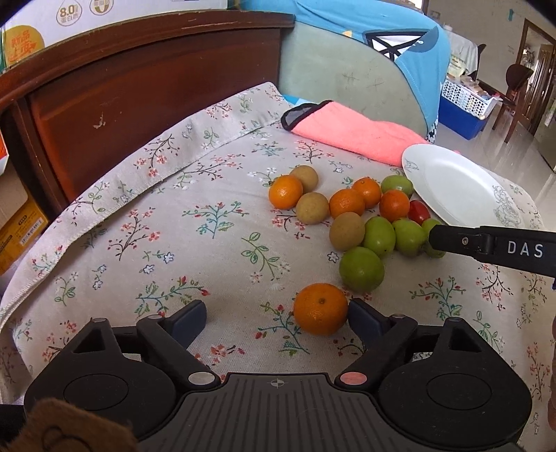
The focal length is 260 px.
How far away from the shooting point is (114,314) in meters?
0.16

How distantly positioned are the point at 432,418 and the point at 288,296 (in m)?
0.14

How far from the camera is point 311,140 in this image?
1.096 ft

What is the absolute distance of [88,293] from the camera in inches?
6.47

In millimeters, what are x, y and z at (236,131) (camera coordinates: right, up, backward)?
(-58, 151, -335)

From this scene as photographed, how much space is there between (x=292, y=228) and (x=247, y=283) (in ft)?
0.21

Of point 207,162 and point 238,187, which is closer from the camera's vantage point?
point 238,187

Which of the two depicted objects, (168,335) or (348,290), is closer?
(168,335)

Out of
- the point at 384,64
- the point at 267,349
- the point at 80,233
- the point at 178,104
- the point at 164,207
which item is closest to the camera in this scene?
the point at 267,349

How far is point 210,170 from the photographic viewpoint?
27.5 cm

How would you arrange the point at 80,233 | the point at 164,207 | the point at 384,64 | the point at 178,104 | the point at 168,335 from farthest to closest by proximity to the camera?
the point at 384,64 → the point at 178,104 → the point at 164,207 → the point at 80,233 → the point at 168,335

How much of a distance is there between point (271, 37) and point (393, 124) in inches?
10.56

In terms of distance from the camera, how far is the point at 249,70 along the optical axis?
14.51 inches

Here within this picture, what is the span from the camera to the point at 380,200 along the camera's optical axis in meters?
0.23

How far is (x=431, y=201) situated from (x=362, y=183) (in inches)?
3.33

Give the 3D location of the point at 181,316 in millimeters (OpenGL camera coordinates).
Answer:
(-47, -37, -116)

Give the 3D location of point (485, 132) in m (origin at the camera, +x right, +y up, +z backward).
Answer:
(1.808, 0.947, -1.583)

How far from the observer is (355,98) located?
0.43 metres

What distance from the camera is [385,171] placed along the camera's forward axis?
11.75 inches

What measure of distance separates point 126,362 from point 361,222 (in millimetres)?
181

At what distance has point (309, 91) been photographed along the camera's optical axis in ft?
1.53

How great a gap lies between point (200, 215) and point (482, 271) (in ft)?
0.91
